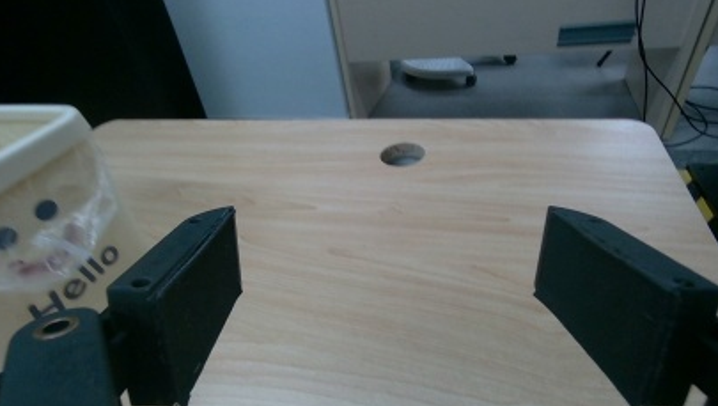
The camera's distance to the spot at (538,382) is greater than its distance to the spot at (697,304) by 0.160 meters.
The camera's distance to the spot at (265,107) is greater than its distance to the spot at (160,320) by 1.762 meters.
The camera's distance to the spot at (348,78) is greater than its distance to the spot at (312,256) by 1.338 meters.
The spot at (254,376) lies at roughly 0.252 meters from the camera.
